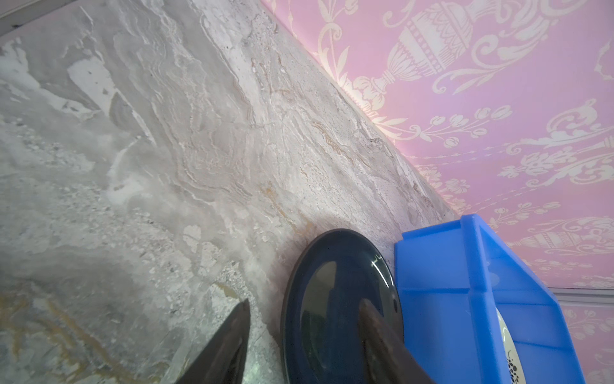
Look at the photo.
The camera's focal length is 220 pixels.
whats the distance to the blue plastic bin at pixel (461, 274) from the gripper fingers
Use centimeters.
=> 18.5 cm.
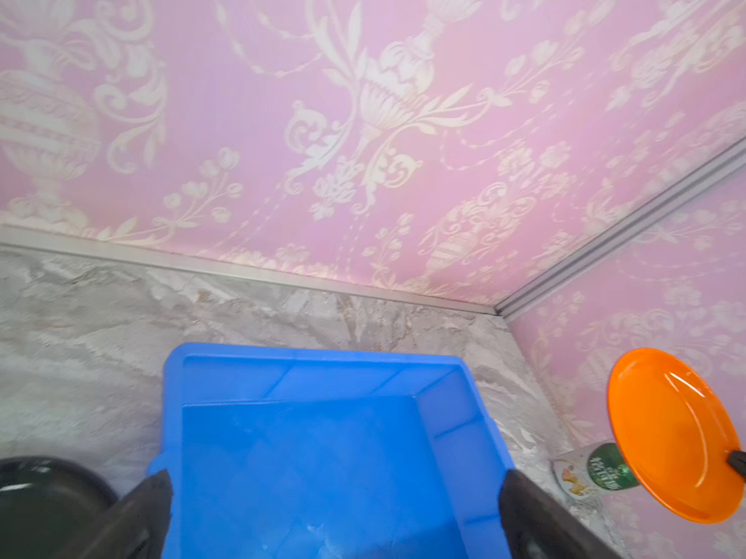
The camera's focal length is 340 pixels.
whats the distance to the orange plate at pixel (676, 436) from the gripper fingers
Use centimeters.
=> 42.4 cm.
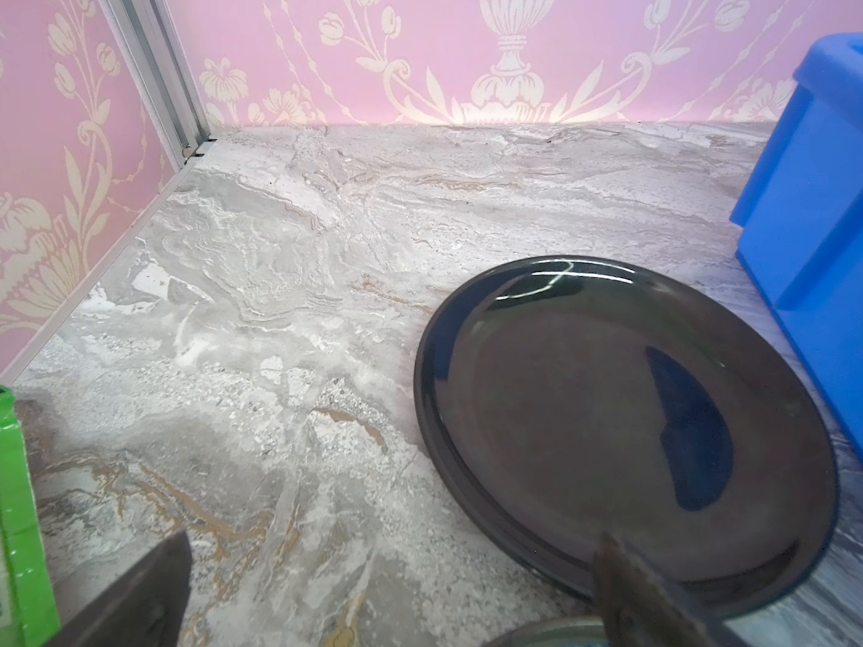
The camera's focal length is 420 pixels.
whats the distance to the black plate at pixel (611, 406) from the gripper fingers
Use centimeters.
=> 12.5 cm.
